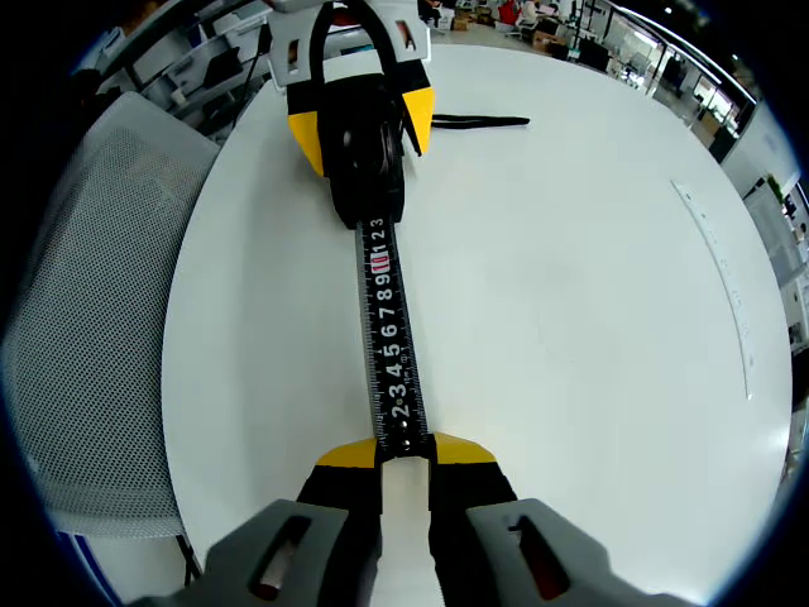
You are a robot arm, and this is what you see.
Prompt: Is the tape measure at pixel [397, 407]'s width bigger than 10 millimeters? Yes or no?
Response: yes

